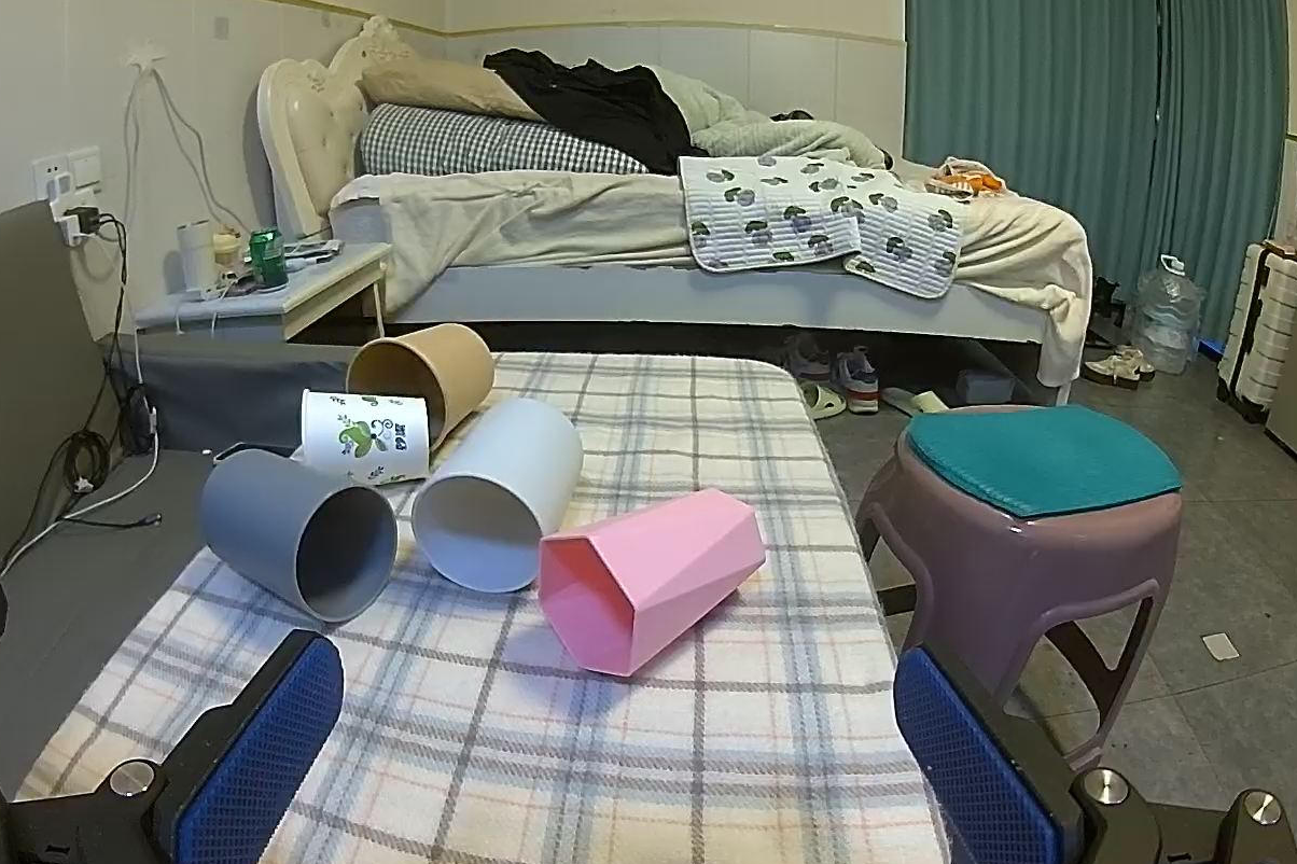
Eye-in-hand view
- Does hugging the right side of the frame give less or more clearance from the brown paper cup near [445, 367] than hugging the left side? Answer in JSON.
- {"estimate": "more"}
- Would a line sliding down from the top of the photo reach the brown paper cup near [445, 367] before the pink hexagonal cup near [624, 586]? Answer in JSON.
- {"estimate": "yes"}
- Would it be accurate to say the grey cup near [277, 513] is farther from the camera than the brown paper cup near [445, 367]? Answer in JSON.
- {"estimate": "no"}
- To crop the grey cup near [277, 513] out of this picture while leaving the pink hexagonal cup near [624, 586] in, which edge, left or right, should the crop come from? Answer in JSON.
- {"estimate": "left"}
